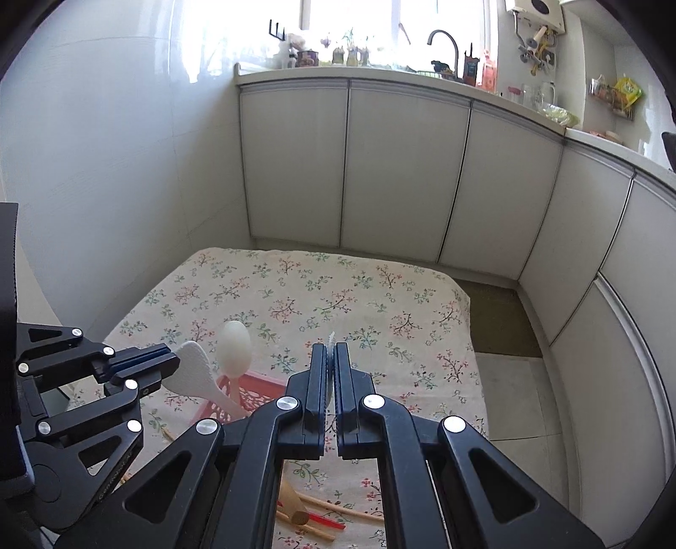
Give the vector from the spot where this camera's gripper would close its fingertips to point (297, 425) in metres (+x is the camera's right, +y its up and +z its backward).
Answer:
(-0.012, -0.009, 0.053)

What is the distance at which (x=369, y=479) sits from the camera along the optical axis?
0.745 feet

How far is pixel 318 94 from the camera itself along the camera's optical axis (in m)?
0.692

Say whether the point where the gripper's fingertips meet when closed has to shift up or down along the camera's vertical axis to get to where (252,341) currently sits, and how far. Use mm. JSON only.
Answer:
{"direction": "down", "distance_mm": 50}

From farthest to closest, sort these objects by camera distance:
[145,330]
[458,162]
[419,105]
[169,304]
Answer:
[458,162], [419,105], [169,304], [145,330]

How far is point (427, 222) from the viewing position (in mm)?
898

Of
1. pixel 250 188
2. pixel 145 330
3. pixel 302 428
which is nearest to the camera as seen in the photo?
pixel 302 428

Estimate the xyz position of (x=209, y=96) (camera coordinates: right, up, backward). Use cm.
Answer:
(-37.8, 59.3, -58.8)

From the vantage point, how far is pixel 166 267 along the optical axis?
0.632 metres

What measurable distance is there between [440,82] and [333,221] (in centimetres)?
65.5

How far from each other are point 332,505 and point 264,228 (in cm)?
103.4

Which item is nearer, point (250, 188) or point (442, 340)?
point (442, 340)

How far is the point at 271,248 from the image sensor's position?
3.726ft

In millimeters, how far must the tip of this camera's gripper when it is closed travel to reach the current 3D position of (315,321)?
292

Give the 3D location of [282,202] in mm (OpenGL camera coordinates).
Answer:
(-189, 328, -979)

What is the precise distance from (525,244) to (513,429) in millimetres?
710

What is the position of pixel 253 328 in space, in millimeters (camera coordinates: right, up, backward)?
(-123, -69, -402)

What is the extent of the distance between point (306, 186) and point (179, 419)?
85.5 centimetres

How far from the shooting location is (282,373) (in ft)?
1.124

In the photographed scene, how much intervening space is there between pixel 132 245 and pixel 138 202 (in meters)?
0.108

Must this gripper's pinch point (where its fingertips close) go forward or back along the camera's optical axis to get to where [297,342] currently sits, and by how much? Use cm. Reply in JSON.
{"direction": "forward", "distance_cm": 25.8}

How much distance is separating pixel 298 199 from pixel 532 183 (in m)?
0.908

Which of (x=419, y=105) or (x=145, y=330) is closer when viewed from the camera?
(x=145, y=330)

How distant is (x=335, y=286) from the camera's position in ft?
1.580

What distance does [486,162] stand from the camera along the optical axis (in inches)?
27.55

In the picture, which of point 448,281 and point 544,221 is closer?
point 448,281

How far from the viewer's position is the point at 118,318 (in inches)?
18.49
